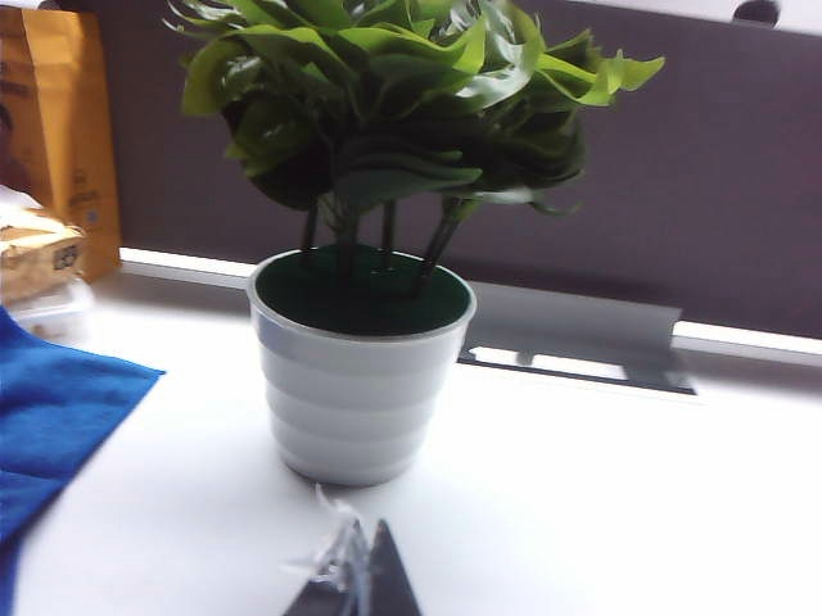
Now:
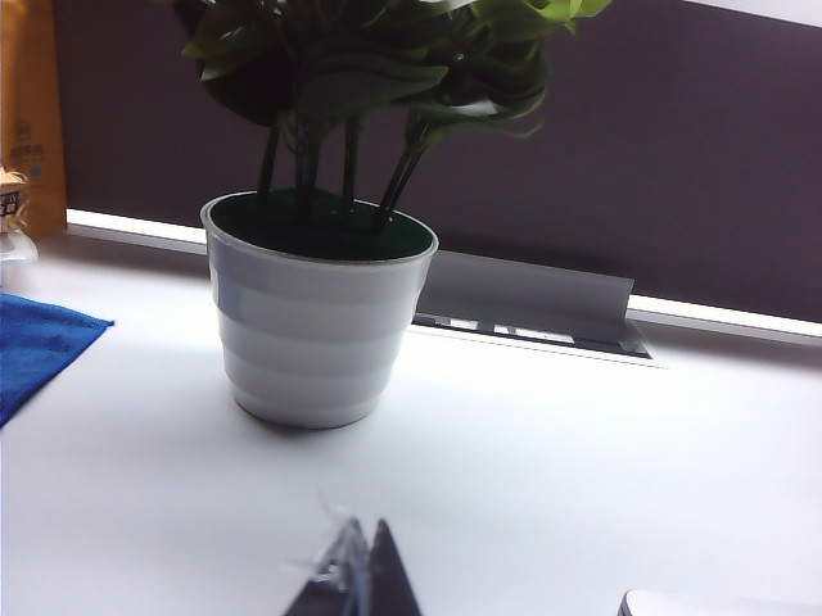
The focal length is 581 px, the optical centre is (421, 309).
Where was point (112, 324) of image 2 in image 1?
[164, 372]
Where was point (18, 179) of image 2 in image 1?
[76, 232]
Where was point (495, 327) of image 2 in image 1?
[536, 361]
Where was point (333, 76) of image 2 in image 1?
[368, 172]
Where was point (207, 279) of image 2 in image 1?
[253, 317]
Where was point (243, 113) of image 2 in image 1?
[283, 200]
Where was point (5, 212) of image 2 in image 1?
[64, 264]
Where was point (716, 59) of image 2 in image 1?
[765, 85]
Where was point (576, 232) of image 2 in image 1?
[618, 261]
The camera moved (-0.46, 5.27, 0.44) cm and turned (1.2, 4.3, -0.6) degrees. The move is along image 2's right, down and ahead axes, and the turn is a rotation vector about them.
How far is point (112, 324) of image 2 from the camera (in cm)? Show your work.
Same point in image 1: (164, 372)
Lens distortion: small
Without the rotation = (164, 372) rotated by (-1.2, -4.3, 0.6) degrees = (108, 384)
Disparity in y = 384 - 324 = 60 px
Pixels from centre = 384 - 309 = 75 px
Depth = (focal length × move down - pixels from centre × move ahead) / disparity = (581 × 5.27 - 75 × 0.44) / 60 = (3061.87 - 33) / 60 = 3028.87 / 60 = 50.5 cm
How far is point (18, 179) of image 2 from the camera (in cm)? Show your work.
Same point in image 1: (76, 232)
Lens distortion: small
Without the rotation = (76, 232) rotated by (-1.2, -4.3, 0.6) degrees = (16, 237)
Disparity in y = 237 - 179 = 58 px
Pixels from centre = 237 - 309 = -72 px
Depth = (focal length × move down - pixels from centre × move ahead) / disparity = (581 × 5.27 - (-72) × 0.44) / 58 = (3061.87 - (-31.68)) / 58 = 3093.55 / 58 = 53.3 cm
